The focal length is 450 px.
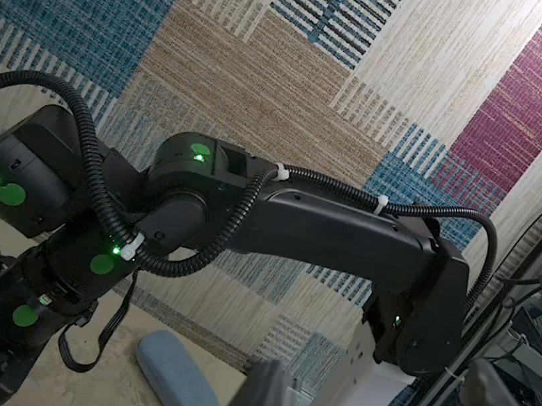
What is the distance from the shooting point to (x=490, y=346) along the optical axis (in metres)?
0.78

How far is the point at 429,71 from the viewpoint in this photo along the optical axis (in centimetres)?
65.9

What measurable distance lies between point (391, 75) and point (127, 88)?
1.378ft

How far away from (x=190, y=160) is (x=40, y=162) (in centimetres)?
9.1

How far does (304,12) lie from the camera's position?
0.66 m

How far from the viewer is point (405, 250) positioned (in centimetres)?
37.7

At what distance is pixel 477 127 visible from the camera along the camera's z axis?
26.68 inches

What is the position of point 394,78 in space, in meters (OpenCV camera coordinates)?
(0.194, -0.185, 0.674)

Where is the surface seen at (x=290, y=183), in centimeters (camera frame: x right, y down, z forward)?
(1.7, -1.7, 37.1)

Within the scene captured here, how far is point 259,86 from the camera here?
28.35 inches

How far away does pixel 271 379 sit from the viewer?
95 mm

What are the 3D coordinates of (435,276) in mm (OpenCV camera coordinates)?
(144, 60, 382)

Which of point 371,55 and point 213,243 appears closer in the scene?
point 213,243

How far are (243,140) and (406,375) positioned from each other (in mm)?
442

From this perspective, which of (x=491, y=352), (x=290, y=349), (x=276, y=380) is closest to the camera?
(x=276, y=380)

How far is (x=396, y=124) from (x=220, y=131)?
0.29m

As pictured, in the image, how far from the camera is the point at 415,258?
38.1 centimetres

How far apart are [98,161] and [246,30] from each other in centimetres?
42.1

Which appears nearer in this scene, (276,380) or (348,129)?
(276,380)

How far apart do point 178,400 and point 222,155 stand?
0.44 metres

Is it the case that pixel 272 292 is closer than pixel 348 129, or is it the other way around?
pixel 348 129

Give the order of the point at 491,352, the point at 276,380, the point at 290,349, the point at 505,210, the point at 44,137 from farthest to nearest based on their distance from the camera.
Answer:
the point at 290,349 → the point at 491,352 → the point at 505,210 → the point at 44,137 → the point at 276,380

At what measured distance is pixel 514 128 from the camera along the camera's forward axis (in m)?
0.67
